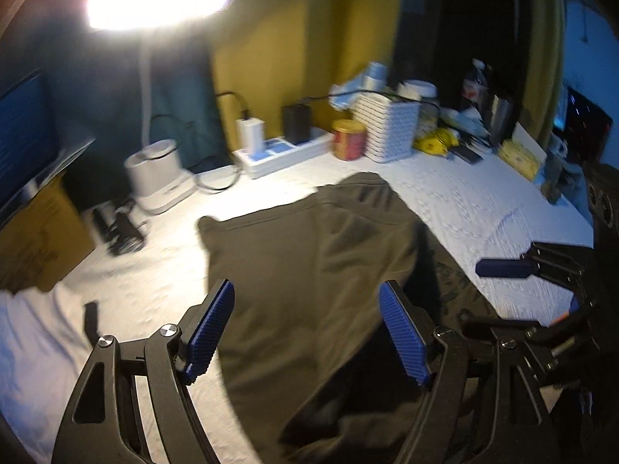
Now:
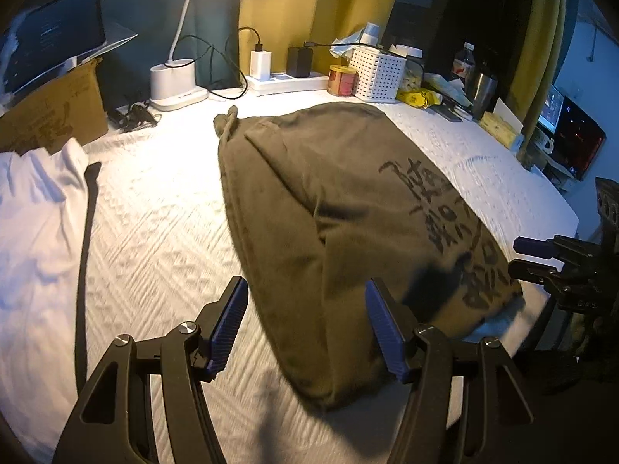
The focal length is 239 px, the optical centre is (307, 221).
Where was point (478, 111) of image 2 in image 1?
[496, 139]
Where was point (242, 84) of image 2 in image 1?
[234, 161]
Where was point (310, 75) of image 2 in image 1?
[311, 137]
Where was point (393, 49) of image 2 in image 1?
[402, 90]
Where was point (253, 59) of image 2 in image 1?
[242, 130]
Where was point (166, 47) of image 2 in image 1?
[136, 134]
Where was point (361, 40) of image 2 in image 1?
[364, 85]
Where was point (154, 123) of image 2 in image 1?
[142, 240]
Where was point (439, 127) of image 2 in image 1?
[463, 181]
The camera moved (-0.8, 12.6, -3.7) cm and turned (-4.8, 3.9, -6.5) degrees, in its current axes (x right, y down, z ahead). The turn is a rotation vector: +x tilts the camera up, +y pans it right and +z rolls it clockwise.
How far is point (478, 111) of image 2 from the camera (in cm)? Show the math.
Same point in image 1: (496, 139)
Lens distortion: too large to triangulate
Depth by eye ≈ 52.3 cm
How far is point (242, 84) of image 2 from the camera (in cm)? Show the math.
Same point in image 1: (234, 161)
Lens distortion: too large to triangulate
Depth by eye ≈ 42.2 cm
